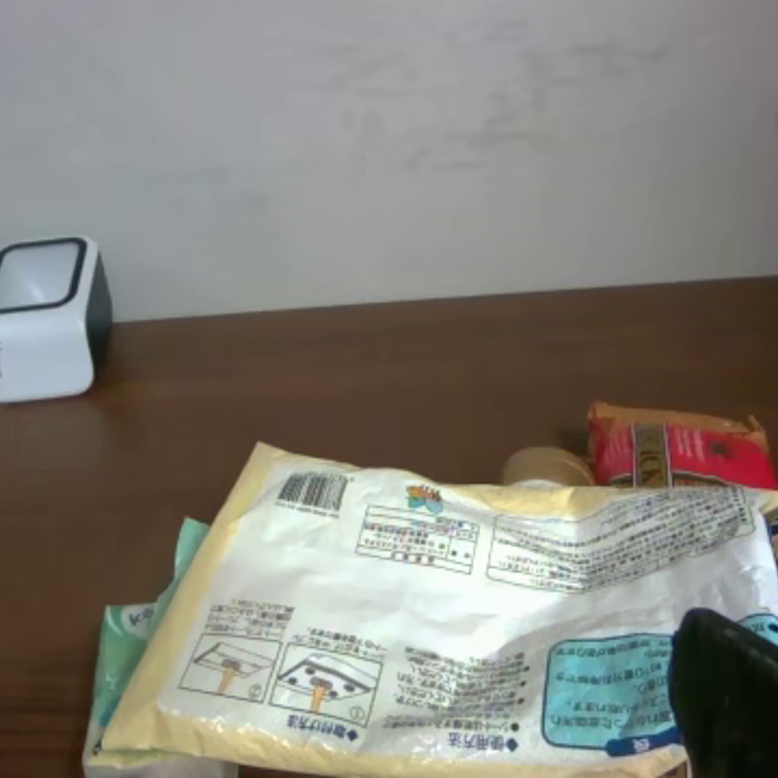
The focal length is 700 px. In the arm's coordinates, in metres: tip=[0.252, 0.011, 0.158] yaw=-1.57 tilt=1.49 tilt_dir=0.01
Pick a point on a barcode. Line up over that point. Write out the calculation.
Barcode: pixel (314, 495)
Going straight down, the gripper lands: below the image
Gap right in the image ≈ -0.015 m
Gap up in the image ≈ 0.147 m
Image right, in the arm's axes = (cos(yaw), sin(yaw)) = (cos(-1.57), sin(-1.57)) = (0.001, -1.000)
Image up, in the arm's axes = (-sin(yaw), cos(yaw)) = (1.000, 0.001)
Move = gap right × image right + gap up × image up = -0.015 × (0.001, -1.000) + 0.147 × (1.000, 0.001) = (0.147, 0.015) m
Goal = tip + move = (0.252, 0.011) + (0.147, 0.015) = (0.399, 0.026) m
Length of the move = √(0.147² + 0.015²) = 0.148 m
Lined up already (within 0.02 m)? 0.148 ≥ 0.02, so no
